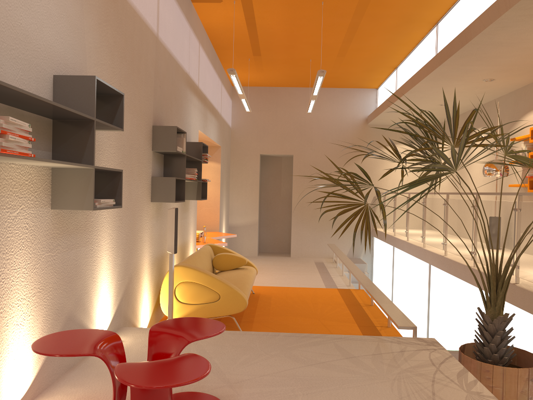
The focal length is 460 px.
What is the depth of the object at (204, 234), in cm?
779.6
